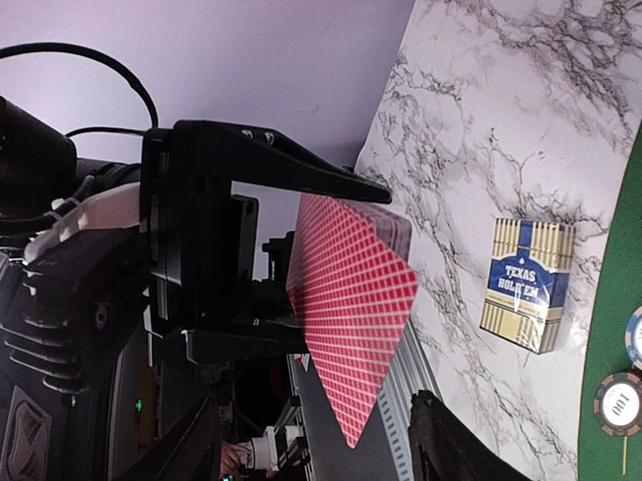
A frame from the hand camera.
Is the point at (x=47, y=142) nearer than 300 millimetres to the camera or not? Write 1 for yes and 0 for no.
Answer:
1
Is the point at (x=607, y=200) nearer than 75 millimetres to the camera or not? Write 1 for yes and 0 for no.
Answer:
0
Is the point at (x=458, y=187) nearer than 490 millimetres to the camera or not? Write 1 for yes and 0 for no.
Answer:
1
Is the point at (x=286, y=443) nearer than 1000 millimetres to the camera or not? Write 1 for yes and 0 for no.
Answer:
1
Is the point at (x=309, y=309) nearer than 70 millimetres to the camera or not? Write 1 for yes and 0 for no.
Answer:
0
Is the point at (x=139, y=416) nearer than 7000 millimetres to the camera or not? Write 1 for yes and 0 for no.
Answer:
1
